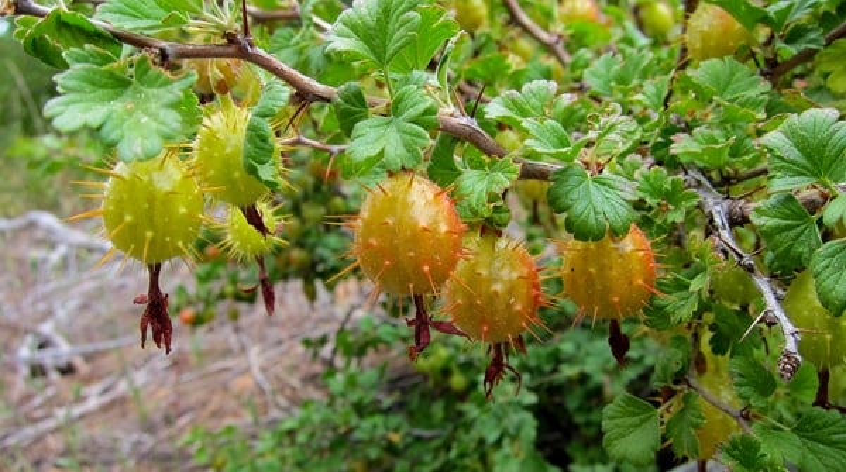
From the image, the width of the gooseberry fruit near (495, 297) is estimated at 1.5 cm.
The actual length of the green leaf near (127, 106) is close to 2.0 cm.
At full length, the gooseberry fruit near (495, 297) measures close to 2.5 cm.
